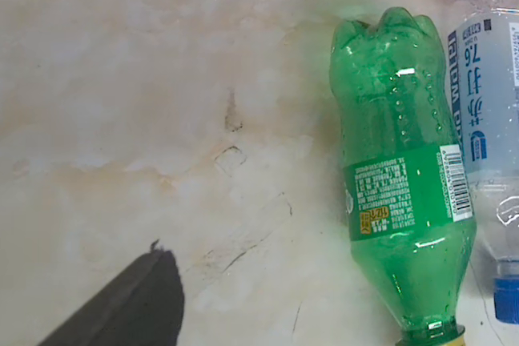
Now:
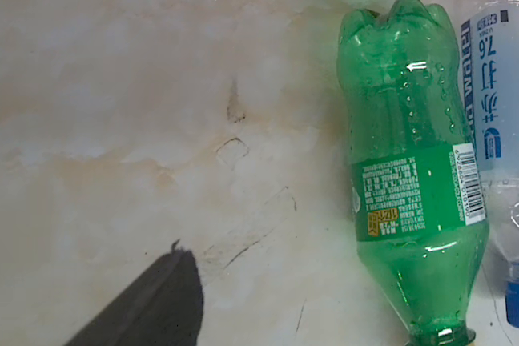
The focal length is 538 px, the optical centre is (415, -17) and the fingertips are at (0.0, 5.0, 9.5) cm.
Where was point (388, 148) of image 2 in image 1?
[379, 151]
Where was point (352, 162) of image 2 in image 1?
[345, 165]
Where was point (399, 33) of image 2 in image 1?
[388, 42]
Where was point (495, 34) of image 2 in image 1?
[479, 42]
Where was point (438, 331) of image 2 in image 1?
[429, 326]
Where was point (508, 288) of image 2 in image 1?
[496, 286]
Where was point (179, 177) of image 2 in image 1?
[180, 184]
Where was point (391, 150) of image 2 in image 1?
[381, 152]
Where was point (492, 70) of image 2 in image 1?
[477, 76]
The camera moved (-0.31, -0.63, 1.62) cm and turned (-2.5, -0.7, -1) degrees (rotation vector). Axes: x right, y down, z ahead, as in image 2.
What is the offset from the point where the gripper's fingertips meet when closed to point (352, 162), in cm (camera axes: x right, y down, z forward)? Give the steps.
In image 1: (345, 165)
Lens distortion: small
With the camera's turn undone = (345, 165) rotated by (2.5, 0.7, 1) degrees = (350, 138)
Shift in y = 138 - 162 = -24 px
Pixels from centre = 138 - (-17) = 155 px
Depth = (focal length * move down - pixels from centre * move ahead) / shift = (538 * (-0.63) - 155 * 1.62) / (-24) = (-338.94 - 251.1) / (-24) = -590.04 / (-24) = 24.6 cm
Right of the camera ~ -2.9 cm
Down from the camera ~ 7.7 cm
From the fingertips = (right, down, depth) - fingertips = (-2.9, 7.7, 24.6) - (0.0, 5.0, 9.5) = (-2.9, 2.7, 15.1) cm
Between the fingers? no
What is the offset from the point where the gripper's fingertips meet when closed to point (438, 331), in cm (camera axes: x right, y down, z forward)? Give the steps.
In image 1: (429, 326)
Lens distortion: small
With the camera's turn undone = (429, 326) rotated by (2.5, 0.7, 1) degrees = (429, 294)
Shift in y = 294 - 331 = -37 px
Pixels from centre = 294 - (-17) = 311 px
Depth = (focal length * move down - pixels from centre * move ahead) / shift = (538 * (-0.63) - 311 * 1.62) / (-37) = (-338.94 - 503.82) / (-37) = -842.76 / (-37) = 22.8 cm
Right of the camera ~ 1.0 cm
Down from the camera ~ 13.9 cm
From the fingertips = (right, down, depth) - fingertips = (1.0, 13.9, 22.8) - (0.0, 5.0, 9.5) = (1.0, 8.9, 13.3) cm
Between the fingers? no
